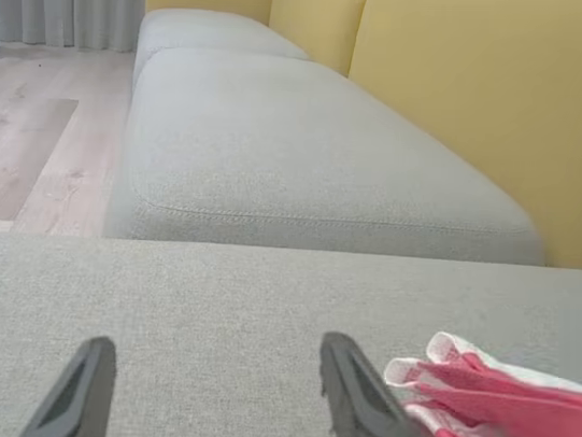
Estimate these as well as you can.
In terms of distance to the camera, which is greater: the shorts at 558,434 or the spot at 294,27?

the spot at 294,27

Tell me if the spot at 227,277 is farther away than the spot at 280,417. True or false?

true

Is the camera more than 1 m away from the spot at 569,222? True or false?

false

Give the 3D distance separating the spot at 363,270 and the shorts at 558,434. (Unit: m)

0.267 m

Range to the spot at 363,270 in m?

0.440 m

